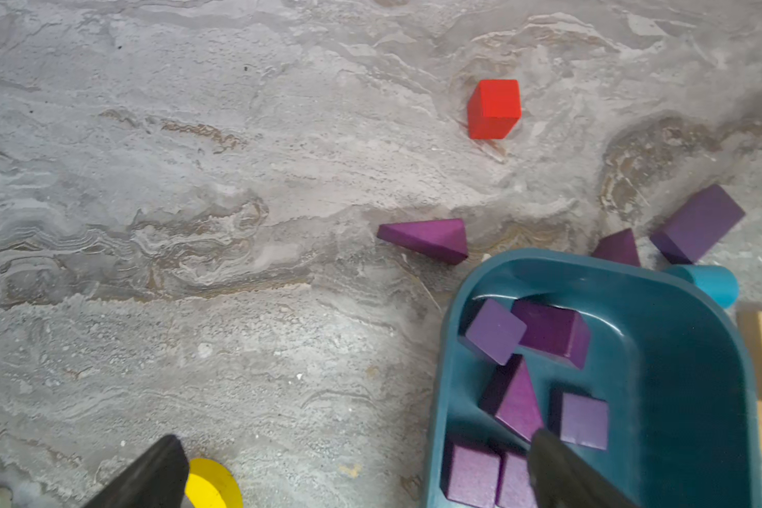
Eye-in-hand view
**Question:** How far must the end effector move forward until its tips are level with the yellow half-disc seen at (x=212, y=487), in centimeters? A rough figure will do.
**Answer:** 6 cm

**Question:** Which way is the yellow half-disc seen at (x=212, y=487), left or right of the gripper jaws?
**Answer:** left

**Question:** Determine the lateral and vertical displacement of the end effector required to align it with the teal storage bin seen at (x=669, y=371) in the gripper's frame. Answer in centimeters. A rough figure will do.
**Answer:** right: 20 cm, then down: 7 cm

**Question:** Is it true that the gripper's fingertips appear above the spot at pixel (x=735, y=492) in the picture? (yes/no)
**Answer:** yes

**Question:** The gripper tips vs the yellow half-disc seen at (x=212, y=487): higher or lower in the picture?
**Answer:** higher

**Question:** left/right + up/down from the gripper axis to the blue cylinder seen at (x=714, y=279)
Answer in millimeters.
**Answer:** right: 236 mm, then down: 31 mm

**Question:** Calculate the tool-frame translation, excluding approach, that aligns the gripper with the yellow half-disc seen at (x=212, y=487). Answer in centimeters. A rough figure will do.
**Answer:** left: 9 cm, then down: 12 cm

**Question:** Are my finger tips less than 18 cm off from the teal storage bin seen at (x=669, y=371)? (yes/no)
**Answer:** no

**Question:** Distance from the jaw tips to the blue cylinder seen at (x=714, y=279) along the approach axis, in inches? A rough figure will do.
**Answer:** 5 in

